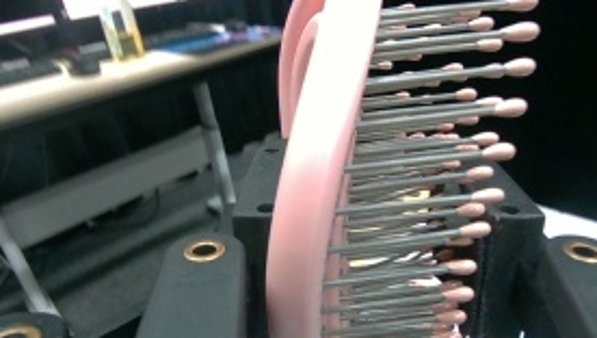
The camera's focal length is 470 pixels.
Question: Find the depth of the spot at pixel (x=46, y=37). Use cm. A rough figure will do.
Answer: 147 centimetres

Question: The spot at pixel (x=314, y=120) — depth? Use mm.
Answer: 72 millimetres

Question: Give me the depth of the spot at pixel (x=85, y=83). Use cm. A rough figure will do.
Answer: 115 centimetres

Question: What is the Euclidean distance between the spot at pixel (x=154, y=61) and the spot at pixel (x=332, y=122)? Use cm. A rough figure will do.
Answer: 129 centimetres

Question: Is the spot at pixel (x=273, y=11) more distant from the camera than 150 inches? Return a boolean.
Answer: false

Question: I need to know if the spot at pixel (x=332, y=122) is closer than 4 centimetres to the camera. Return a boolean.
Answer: false

